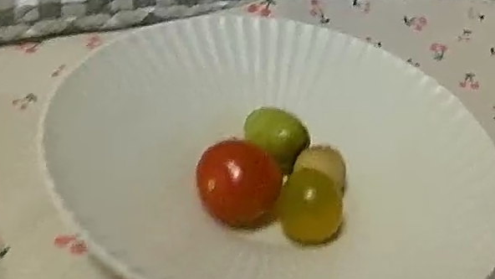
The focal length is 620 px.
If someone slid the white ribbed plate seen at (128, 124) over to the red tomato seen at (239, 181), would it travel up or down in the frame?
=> down
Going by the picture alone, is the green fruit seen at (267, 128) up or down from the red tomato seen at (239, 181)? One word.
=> up
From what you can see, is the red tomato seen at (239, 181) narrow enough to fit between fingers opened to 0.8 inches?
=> no
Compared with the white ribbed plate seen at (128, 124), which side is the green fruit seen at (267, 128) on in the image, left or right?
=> right
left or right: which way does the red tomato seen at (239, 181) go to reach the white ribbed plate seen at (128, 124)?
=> left
